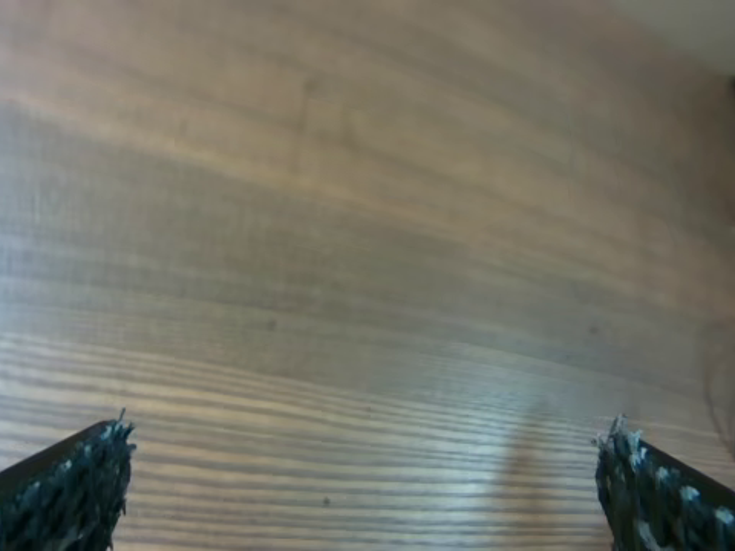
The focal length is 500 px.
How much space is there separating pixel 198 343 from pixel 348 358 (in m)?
0.093

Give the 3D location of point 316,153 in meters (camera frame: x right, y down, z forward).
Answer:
(-0.036, -0.086, 0.354)

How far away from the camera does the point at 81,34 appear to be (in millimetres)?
301

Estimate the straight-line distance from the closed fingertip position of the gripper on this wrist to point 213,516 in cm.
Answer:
20.8

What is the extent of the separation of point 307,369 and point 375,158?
16.8 centimetres

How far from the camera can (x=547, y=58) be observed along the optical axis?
0.519 meters

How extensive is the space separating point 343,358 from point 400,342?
45mm

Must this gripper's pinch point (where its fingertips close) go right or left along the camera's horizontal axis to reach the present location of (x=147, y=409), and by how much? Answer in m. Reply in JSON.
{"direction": "left", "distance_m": 0.116}

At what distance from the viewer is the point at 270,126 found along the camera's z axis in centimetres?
34.3

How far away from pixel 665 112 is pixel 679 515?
0.663 m

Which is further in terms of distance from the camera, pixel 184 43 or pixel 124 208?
pixel 184 43

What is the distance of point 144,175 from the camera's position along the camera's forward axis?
0.966 ft

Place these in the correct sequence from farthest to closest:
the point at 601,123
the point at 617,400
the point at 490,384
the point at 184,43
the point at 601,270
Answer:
the point at 601,123, the point at 601,270, the point at 617,400, the point at 490,384, the point at 184,43

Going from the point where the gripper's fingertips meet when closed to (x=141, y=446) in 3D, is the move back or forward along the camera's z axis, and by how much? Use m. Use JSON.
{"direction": "forward", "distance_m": 0.160}

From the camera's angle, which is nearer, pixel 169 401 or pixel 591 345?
pixel 169 401

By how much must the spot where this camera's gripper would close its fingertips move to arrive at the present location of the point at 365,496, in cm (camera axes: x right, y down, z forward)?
(-0.1, 10.1, 20.6)

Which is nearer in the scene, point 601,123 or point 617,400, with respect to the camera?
point 617,400

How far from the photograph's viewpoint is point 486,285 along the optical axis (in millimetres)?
392

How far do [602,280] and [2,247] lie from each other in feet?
1.493

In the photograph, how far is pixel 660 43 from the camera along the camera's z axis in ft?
2.134

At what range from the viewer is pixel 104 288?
268 mm

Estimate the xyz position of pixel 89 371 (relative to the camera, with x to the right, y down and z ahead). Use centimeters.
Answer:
(-14.2, 4.9, 25.4)

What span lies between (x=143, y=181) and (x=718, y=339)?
0.570m

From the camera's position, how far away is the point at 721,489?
6.9 cm

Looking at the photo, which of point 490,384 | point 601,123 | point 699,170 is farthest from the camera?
point 699,170

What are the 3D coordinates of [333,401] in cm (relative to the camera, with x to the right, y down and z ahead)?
(-2.1, 7.8, 30.9)

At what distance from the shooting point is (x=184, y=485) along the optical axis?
0.259 meters
